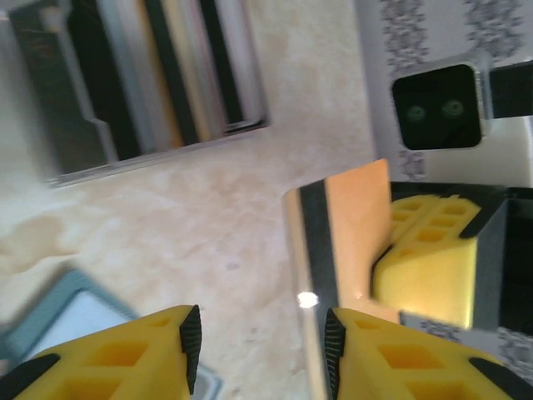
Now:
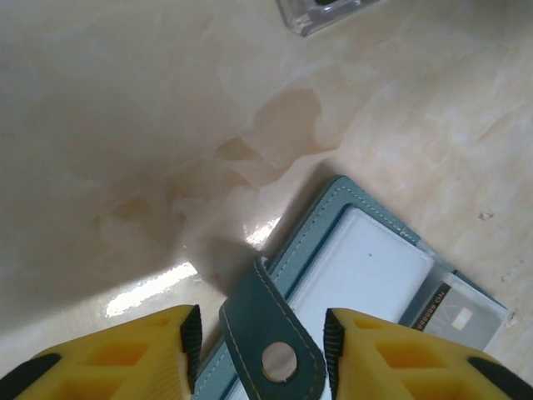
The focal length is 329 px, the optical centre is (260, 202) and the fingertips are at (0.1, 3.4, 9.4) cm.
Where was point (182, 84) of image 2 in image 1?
out of view
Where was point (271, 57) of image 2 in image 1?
[29, 197]
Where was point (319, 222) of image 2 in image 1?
[56, 299]
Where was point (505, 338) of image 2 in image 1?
out of view
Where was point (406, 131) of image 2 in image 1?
[128, 247]
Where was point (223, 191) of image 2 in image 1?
out of view
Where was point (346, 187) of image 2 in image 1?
[78, 277]
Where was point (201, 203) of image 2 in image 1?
out of view
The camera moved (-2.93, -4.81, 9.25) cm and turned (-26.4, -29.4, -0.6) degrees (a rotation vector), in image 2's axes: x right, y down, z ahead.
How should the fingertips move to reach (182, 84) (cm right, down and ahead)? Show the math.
Same point in image 1: out of view, so can't triangulate
Depth by eye ~ 9.5 cm
Right of the camera = (x - centre x) * depth / focal length = (182 - 260) * 9.5 / 329 = -2.3 cm
Down from the camera = (y - centre y) * depth / focal length = (84 - 202) * 9.5 / 329 = -3.4 cm
From the fingertips = (right, down, depth) - fingertips = (-2.3, -3.4, 9.5) - (0.1, 3.4, 9.4) = (-2.4, -6.8, 0.1) cm
Between the fingers? no
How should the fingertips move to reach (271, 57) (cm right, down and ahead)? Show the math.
Same point in image 1: (29, 197)
Lens distortion: too large to triangulate
Depth by eye ~ 10.3 cm
Right of the camera = (x - centre x) * depth / focal length = (271 - 260) * 10.3 / 329 = 0.3 cm
Down from the camera = (y - centre y) * depth / focal length = (57 - 202) * 10.3 / 329 = -4.5 cm
From the fingertips = (right, down, depth) - fingertips = (0.3, -4.5, 10.3) - (0.1, 3.4, 9.4) = (0.2, -7.9, 0.9) cm
Between the fingers? no
